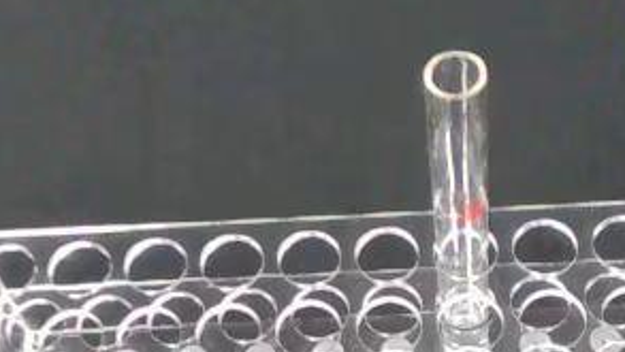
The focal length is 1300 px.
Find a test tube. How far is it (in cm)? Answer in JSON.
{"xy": [455, 77], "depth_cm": 33.7}
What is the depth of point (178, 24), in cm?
54.7
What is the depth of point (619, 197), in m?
0.479
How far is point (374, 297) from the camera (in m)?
0.399
